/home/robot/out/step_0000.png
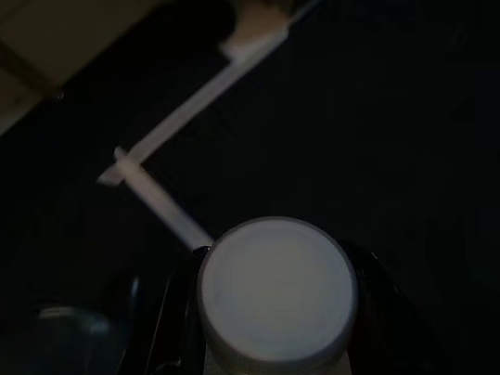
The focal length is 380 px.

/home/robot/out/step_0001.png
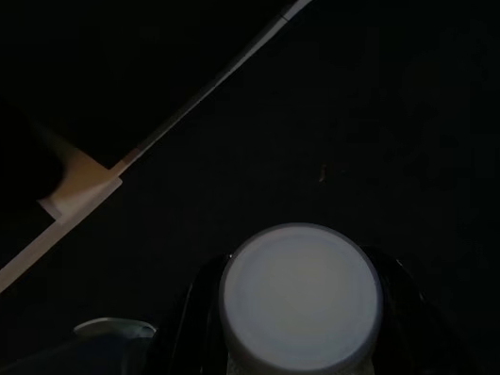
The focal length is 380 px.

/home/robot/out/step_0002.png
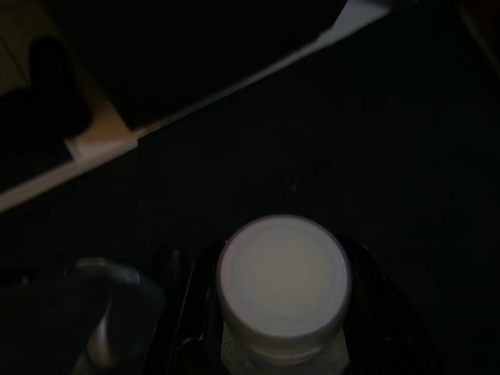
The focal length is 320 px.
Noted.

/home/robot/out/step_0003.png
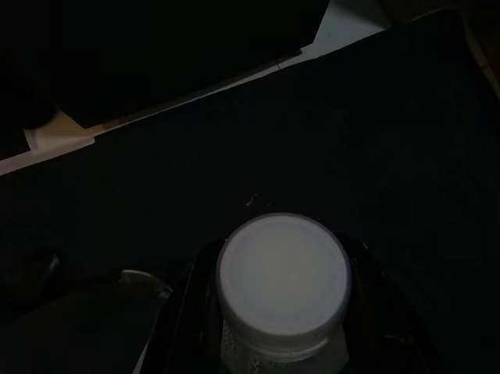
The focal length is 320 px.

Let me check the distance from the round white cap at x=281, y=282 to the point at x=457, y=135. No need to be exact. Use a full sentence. The direct distance between the round white cap at x=281, y=282 and the point at x=457, y=135 works out to 79 centimeters.
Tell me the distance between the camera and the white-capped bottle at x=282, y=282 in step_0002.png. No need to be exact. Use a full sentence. The range from the camera to the white-capped bottle at x=282, y=282 in step_0002.png is 7 centimeters.
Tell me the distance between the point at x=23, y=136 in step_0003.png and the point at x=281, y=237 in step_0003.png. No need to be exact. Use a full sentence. The Euclidean distance from the point at x=23, y=136 in step_0003.png to the point at x=281, y=237 in step_0003.png measures 76 centimeters.
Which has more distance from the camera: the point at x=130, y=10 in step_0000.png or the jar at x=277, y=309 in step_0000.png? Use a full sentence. Looking at the jar at x=277, y=309 in step_0000.png and the point at x=130, y=10 in step_0000.png, the one further back is the point at x=130, y=10 in step_0000.png.
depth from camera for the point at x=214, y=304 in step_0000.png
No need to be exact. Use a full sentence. Along the camera's viewing axis, the point at x=214, y=304 in step_0000.png is 7 centimeters out.
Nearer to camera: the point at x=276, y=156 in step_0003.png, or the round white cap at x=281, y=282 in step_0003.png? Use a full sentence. Looking at the point at x=276, y=156 in step_0003.png and the round white cap at x=281, y=282 in step_0003.png, the camera sits closer to the round white cap at x=281, y=282 in step_0003.png.
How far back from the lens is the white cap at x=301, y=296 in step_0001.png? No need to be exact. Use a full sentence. Along the camera's viewing axis, the white cap at x=301, y=296 in step_0001.png is 7 centimeters out.
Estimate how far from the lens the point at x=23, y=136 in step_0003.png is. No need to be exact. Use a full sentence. Relative to the camera, the point at x=23, y=136 in step_0003.png sits at a depth of 66 centimeters.
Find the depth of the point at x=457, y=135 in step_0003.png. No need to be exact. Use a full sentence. The point at x=457, y=135 in step_0003.png appears at a camera distance of 70 centimeters.
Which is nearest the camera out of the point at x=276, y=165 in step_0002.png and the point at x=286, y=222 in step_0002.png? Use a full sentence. Measured from the camera, the closer of the point at x=276, y=165 in step_0002.png and the point at x=286, y=222 in step_0002.png is the point at x=286, y=222 in step_0002.png.
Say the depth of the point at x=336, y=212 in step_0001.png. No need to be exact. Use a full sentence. The z-distance from the camera to the point at x=336, y=212 in step_0001.png is 65 centimeters.
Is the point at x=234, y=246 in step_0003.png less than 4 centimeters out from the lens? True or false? False
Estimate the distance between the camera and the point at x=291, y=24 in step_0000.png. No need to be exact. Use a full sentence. From where the picture was taken, the point at x=291, y=24 in step_0000.png is about 75 centimeters away.
